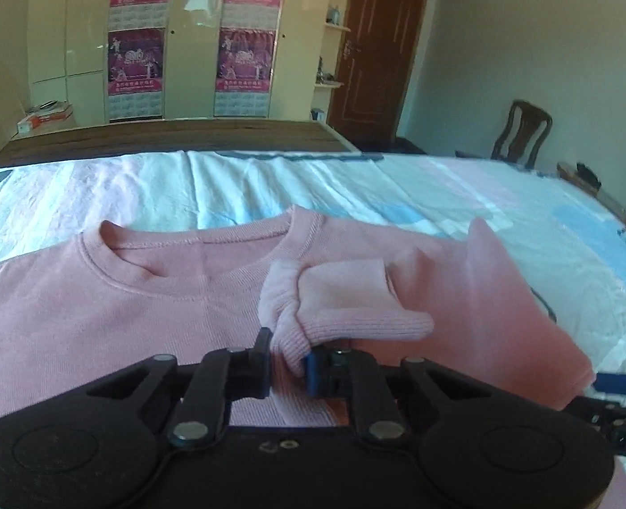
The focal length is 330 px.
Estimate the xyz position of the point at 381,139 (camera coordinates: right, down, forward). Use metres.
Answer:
(0.734, -1.205, 3.315)

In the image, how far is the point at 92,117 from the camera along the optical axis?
176.7 cm

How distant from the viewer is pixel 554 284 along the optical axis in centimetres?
30.6

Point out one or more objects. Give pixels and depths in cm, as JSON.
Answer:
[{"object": "pink sweater", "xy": [75, 311], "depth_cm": 17.8}, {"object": "brown door", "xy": [379, 43], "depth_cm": 265.2}]

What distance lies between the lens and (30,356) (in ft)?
0.463

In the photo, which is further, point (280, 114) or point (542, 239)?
point (280, 114)

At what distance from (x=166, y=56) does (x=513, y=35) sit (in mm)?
2603

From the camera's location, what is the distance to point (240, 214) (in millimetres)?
303

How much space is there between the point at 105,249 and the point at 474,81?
3.070 m

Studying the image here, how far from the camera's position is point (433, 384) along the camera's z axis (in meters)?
0.079

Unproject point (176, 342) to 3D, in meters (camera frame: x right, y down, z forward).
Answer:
(-0.081, 0.053, 0.181)

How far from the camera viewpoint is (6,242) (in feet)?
0.695

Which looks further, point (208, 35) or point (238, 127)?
point (208, 35)

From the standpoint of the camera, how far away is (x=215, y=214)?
0.972ft

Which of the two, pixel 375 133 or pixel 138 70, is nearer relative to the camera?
pixel 138 70

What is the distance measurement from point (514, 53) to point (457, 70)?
679 millimetres

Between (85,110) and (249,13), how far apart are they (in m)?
1.292

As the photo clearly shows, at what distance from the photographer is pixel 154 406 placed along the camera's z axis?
67mm
